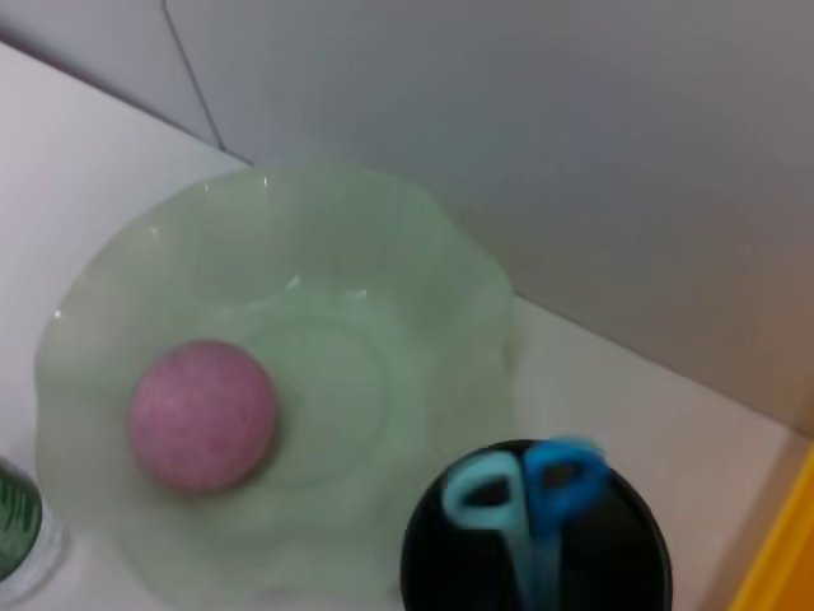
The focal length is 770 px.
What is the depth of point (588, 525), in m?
0.26
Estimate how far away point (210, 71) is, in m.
0.42
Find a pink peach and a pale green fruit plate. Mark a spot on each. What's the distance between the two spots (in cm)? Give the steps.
Pink peach: at (201, 414), depth ≈ 32.5 cm
Pale green fruit plate: at (421, 253), depth ≈ 37.9 cm
Difference in the image plane ≈ 11.7 cm
Depth difference = 37.9 - 32.5 = 5.4 cm
Total distance = √(difference in the image plane² + depth difference²) = √(11.7² + 5.4²) = 12.9 cm
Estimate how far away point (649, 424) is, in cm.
36.9
